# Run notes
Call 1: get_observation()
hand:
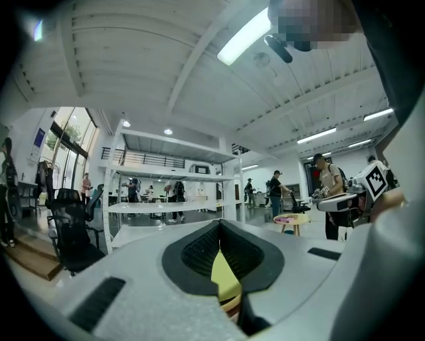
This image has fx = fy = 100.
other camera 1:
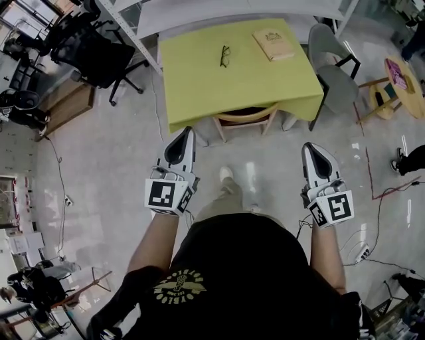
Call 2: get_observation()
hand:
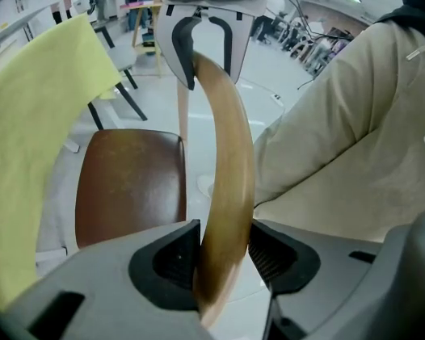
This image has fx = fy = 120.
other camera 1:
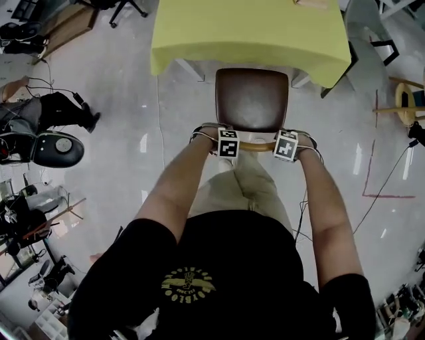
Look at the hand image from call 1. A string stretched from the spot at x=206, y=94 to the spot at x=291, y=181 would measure 4.7m.
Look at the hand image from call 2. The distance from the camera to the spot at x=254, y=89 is 1.2m.
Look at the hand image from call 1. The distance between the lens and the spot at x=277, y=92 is 1.4m.
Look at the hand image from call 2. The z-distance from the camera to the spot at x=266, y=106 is 1.2m.
